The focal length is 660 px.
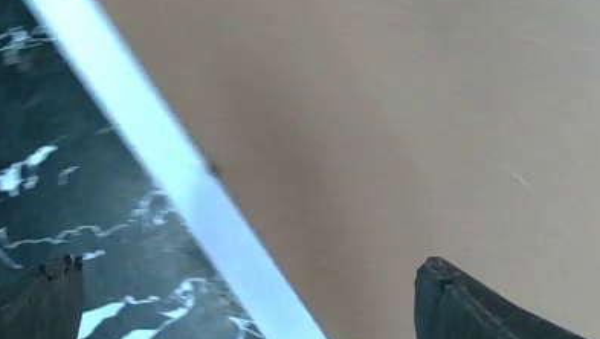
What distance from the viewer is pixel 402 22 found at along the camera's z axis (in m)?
0.227

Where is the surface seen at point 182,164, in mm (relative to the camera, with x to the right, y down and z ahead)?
(-41, -2, 229)

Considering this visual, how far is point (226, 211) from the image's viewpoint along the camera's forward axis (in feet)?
0.756

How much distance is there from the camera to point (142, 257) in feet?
0.832

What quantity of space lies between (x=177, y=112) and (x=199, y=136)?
0.037 ft

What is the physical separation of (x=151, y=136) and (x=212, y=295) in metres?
0.068

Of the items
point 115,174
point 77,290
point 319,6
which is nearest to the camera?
point 77,290

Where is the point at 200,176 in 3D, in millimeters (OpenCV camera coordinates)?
(-35, 3, 230)

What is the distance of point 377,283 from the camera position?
23.2 centimetres

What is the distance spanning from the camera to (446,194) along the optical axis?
23.0 centimetres

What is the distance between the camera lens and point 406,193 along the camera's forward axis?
0.230 metres

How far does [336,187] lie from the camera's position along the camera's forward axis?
230 millimetres

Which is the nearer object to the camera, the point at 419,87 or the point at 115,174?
the point at 419,87

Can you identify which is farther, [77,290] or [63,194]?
[63,194]

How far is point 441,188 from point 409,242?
0.071 feet

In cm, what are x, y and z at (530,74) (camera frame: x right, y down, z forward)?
(7.8, -3.2, 22.7)

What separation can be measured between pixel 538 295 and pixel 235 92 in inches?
4.99

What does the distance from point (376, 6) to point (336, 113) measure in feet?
0.125

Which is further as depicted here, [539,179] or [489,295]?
[539,179]

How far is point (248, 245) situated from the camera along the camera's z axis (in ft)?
0.758

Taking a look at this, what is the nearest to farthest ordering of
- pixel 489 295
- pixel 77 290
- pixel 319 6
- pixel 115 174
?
pixel 489 295, pixel 77 290, pixel 319 6, pixel 115 174

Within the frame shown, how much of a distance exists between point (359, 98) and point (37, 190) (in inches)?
5.05

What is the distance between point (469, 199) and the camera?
0.230m
